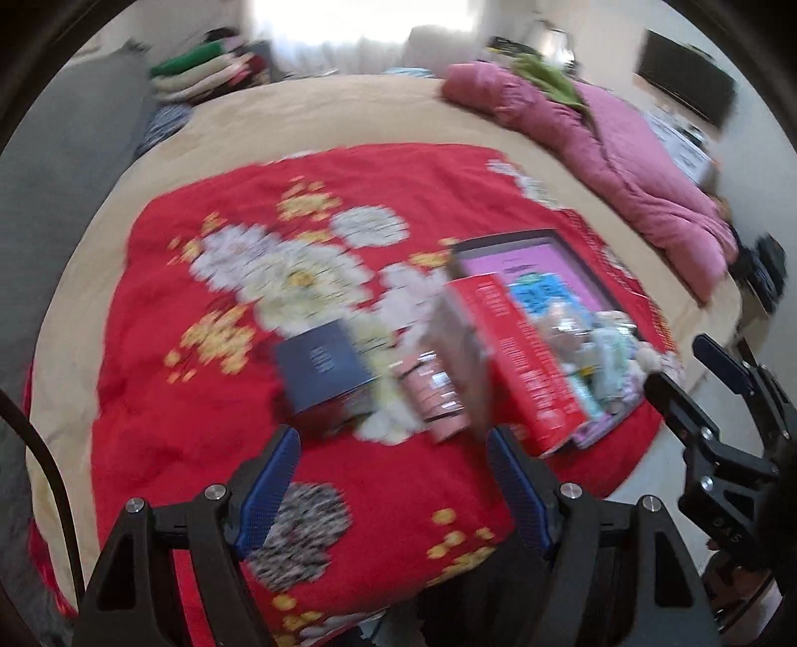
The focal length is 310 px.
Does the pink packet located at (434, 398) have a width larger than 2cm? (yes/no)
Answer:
yes
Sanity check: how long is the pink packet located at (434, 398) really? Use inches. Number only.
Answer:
4
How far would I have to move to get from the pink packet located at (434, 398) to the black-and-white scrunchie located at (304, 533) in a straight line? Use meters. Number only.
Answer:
0.17
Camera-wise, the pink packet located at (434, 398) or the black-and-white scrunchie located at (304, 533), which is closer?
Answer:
black-and-white scrunchie
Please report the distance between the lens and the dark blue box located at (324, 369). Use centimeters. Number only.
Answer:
26
